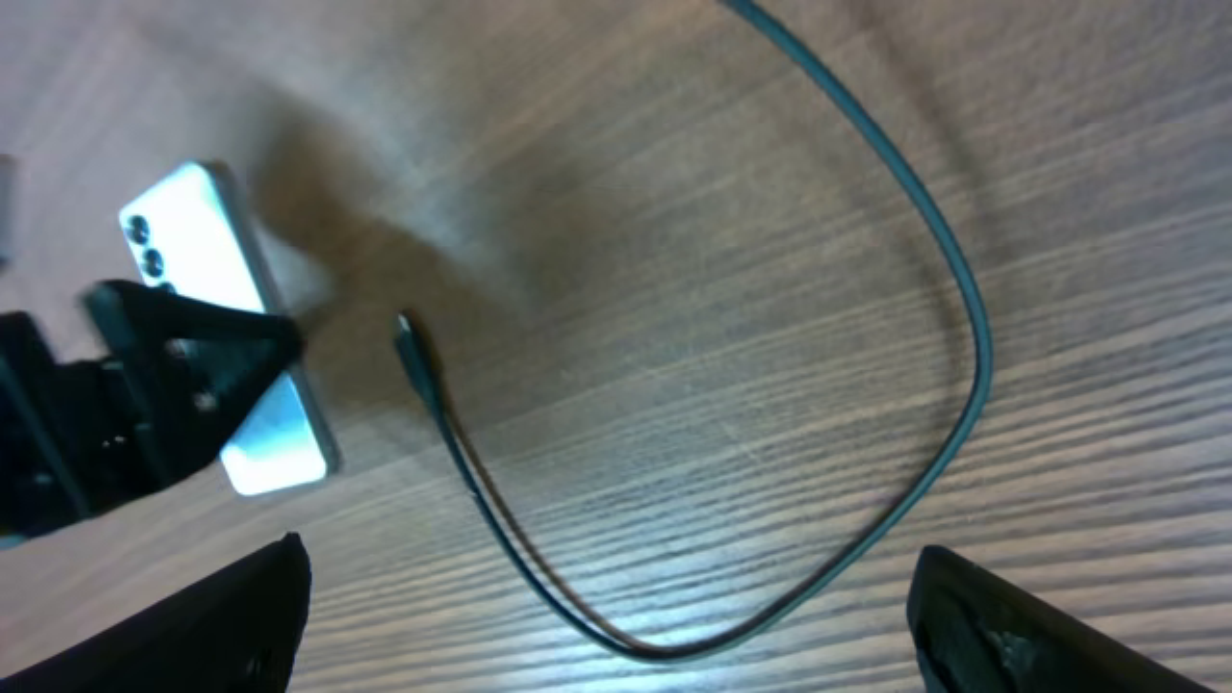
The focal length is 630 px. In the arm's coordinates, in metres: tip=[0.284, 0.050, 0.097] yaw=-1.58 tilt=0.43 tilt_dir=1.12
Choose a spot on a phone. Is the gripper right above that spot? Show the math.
Phone: at (189, 239)
Going straight down, the gripper lands at: (746, 378)
Offset right in the picture ≈ -0.250 m
Offset up in the picture ≈ 0.034 m
Picture right, in the arm's axes = (cos(yaw), sin(yaw)) = (cos(-1.58), sin(-1.58)) = (-0.009, -1.000)
Picture up, in the arm's axes = (-sin(yaw), cos(yaw)) = (1.000, -0.009)
Move = offset right × picture right + offset up × picture up = -0.250 × (-0.009, -1.000) + 0.034 × (1.000, -0.009) = (0.036, 0.250) m
Goal = tip + move = (0.284, 0.050) + (0.036, 0.250) = (0.320, 0.300) m
Length of the move = √(0.036² + 0.250²) = 0.253 m
Lined up (within 0.02 m)? 0.253 ≥ 0.02, so no
